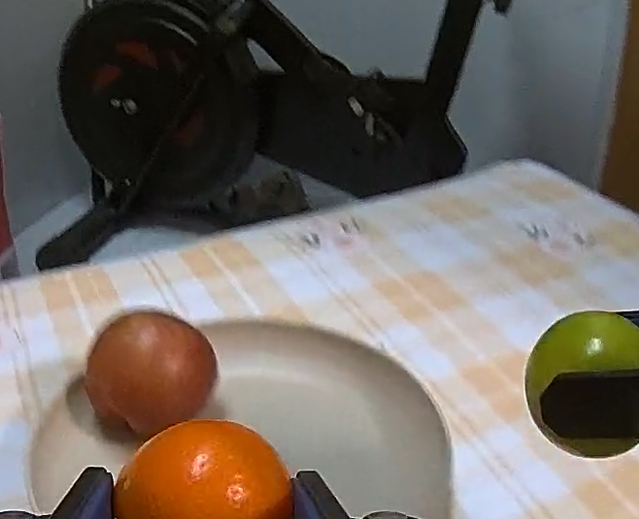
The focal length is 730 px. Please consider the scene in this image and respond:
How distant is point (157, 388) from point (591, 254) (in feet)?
1.21

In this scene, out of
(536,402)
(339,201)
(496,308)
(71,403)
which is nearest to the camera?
(536,402)

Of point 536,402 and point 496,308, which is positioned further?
point 496,308

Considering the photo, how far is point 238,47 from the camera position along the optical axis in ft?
4.36

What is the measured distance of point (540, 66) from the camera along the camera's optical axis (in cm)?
142.2

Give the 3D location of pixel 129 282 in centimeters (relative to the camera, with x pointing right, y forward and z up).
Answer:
(-13.2, 49.4, -1.6)

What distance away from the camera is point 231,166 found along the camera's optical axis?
144.8cm

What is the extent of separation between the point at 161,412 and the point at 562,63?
51.63 inches

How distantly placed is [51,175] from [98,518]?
1.62 m

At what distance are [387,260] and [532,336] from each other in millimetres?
125

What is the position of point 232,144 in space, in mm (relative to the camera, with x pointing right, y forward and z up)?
(-168, 1418, 229)

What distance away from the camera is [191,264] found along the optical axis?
0.52 meters

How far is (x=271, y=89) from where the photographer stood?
1.36 m

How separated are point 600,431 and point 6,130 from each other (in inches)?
59.33

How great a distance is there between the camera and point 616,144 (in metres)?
0.88

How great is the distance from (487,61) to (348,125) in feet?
1.20

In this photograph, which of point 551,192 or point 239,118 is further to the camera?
point 239,118

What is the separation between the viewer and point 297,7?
1.52 metres

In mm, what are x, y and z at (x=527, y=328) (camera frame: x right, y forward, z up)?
(136, 458, -43)

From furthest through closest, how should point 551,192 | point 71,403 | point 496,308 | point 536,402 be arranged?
point 551,192
point 496,308
point 71,403
point 536,402

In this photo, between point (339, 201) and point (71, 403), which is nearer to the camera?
point (71, 403)

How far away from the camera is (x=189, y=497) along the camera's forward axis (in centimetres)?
13.3

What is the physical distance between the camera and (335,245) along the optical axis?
0.55 metres
